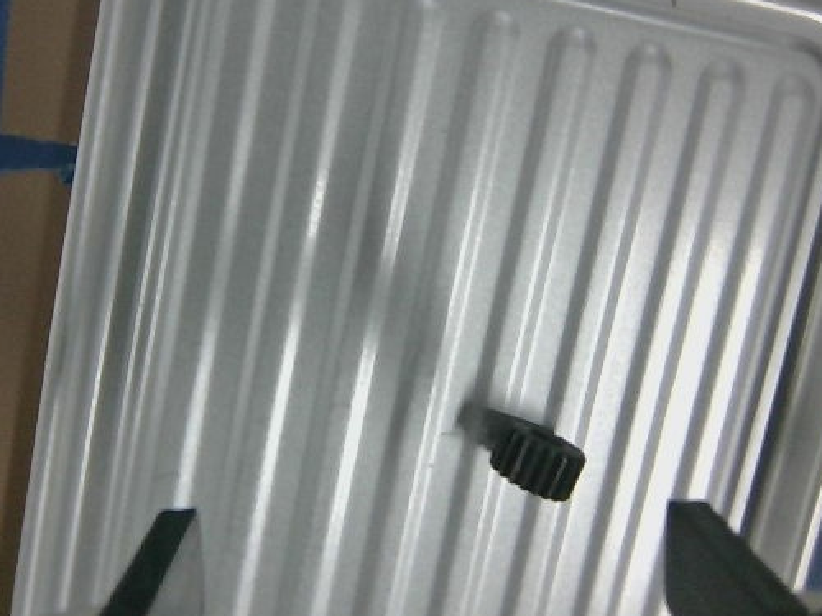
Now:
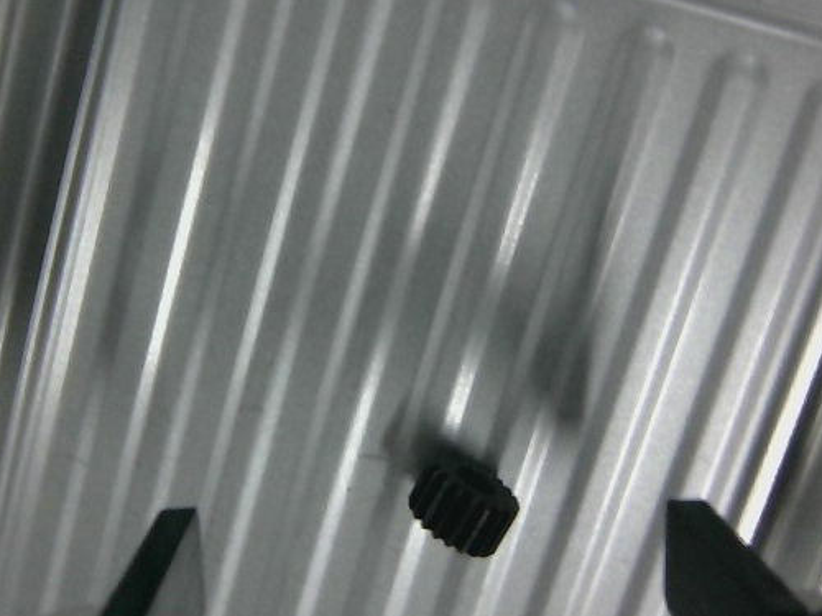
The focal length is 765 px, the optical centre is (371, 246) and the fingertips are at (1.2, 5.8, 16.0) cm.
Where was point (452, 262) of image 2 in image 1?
[504, 256]
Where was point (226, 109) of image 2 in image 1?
[298, 142]
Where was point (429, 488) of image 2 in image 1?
[512, 448]
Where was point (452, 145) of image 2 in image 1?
[498, 157]
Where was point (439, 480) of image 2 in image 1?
[519, 440]
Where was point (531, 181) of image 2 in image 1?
[566, 182]
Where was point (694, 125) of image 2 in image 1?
[690, 123]
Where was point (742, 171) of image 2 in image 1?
[729, 157]
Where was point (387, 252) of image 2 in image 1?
[448, 254]
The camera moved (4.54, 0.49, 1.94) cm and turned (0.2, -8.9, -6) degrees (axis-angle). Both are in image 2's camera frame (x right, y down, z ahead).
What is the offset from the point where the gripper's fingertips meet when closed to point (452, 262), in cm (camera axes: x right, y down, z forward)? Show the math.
In image 1: (504, 256)
Lens distortion: small
Without the rotation = (504, 256) rotated by (-0.2, 8.9, 6) degrees = (629, 280)
Shift in x = 629 - 452 = 177 px
Pixels from centre = 629 - 371 = 258 px
Depth = (focal length * move right - pixels from centre * move ahead) / shift = (765 * 4.54 - 258 * 1.94) / 177 = (3473.1 - 500.52) / 177 = 2972.58 / 177 = 16.8 cm
Right of the camera = (x - centre x) * depth / focal length = (452 - 371) * 16.8 / 765 = 1.8 cm
Down from the camera = (y - centre y) * depth / focal length = (262 - 246) * 16.8 / 765 = 0.4 cm
Offset = (right, down, depth) - fingertips = (1.8, 0.4, 16.8) - (1.2, 5.8, 16.0) = (0.6, -5.4, 0.8) cm
Between the fingers? no
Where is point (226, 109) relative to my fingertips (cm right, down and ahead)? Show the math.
In image 1: (298, 142)
Lens distortion: small
Without the rotation = (298, 142) rotated by (-0.2, 8.9, 6) degrees = (428, 144)
Shift in x = 428 - 226 = 202 px
Pixels from centre = 428 - 371 = 57 px
Depth = (focal length * move right - pixels from centre * move ahead) / shift = (765 * 4.54 - 57 * 1.94) / 202 = (3473.1 - 110.58) / 202 = 3362.52 / 202 = 16.6 cm
Right of the camera = (x - centre x) * depth / focal length = (226 - 371) * 16.6 / 765 = -3.1 cm
Down from the camera = (y - centre y) * depth / focal length = (109 - 246) * 16.6 / 765 = -3.0 cm
Offset = (right, down, depth) - fingertips = (-3.1, -3.0, 16.6) - (1.2, 5.8, 16.0) = (-4.3, -8.8, 0.6) cm
Between the fingers? no
